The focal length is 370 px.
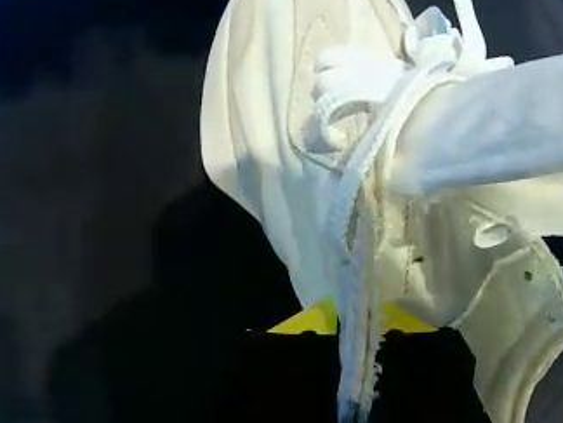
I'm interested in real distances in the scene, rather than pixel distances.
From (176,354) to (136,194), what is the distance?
0.09 meters

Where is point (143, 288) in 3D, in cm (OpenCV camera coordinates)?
(-7.9, 4.4, 19.5)

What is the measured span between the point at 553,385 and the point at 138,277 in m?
0.29

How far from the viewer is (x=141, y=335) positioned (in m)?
0.19

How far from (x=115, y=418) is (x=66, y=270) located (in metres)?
0.09

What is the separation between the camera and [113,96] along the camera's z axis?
20.3 centimetres

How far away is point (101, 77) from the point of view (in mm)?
203

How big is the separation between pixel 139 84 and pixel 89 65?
0.142 feet

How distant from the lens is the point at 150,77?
20.4cm

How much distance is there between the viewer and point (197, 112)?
0.667 feet

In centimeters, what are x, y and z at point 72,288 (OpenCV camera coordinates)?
(-12.8, 5.0, 19.3)

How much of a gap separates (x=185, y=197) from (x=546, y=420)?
0.974 feet

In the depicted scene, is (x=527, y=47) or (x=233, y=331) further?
(x=527, y=47)

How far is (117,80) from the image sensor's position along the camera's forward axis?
203mm

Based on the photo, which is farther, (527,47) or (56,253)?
(527,47)

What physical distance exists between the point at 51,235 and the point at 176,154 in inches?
3.84

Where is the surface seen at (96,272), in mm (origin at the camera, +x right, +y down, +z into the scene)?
(-109, 38, 194)

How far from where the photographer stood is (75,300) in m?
0.19

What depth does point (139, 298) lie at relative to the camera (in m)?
0.19

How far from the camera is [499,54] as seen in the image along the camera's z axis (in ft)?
0.70

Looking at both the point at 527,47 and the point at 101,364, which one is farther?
the point at 527,47
